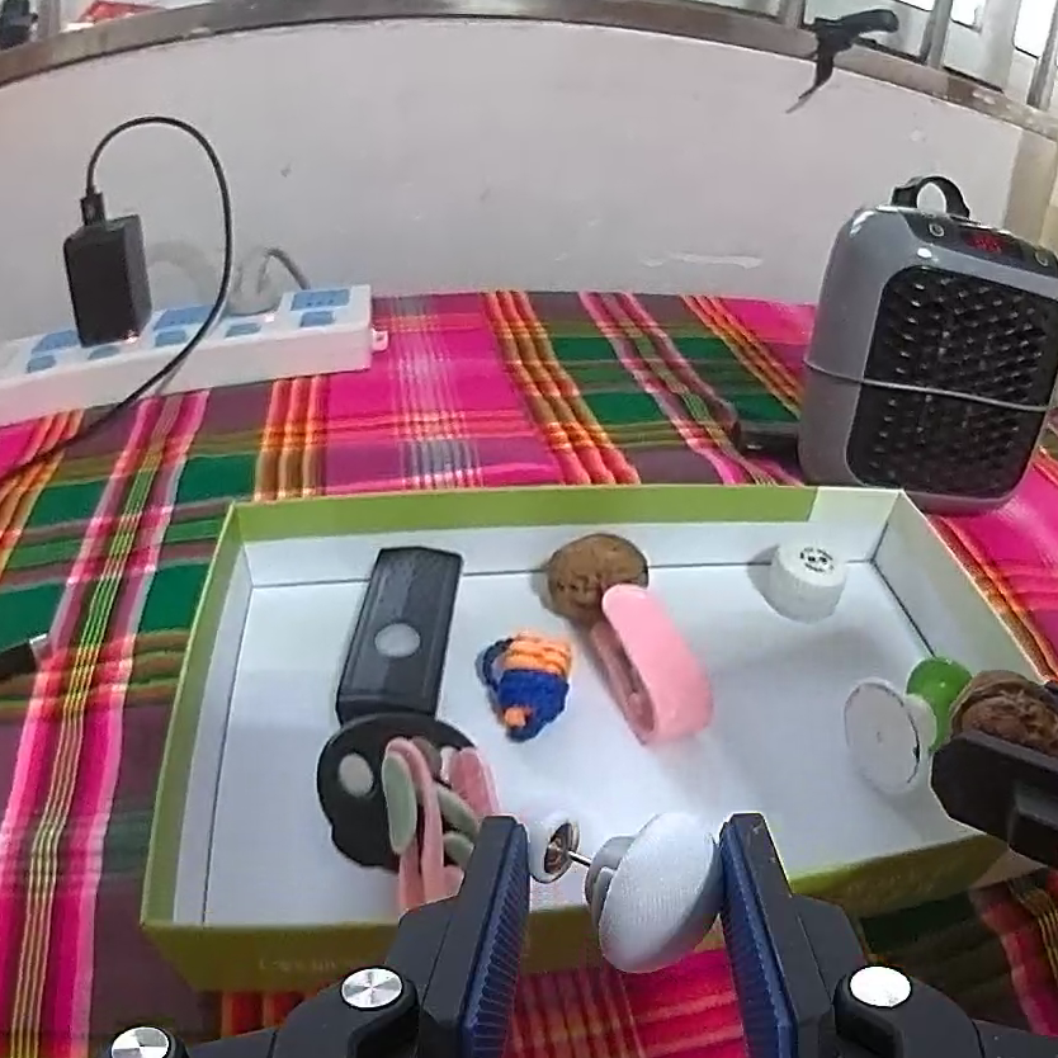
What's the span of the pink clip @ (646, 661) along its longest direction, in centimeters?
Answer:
4.8 centimeters
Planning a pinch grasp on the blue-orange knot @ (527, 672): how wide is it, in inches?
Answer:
1.0 inches
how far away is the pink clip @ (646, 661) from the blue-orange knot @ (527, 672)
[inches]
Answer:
1.3 inches
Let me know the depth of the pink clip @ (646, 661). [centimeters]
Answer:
21.3 centimeters
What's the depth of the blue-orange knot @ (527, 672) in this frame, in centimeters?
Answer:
21.1 centimeters
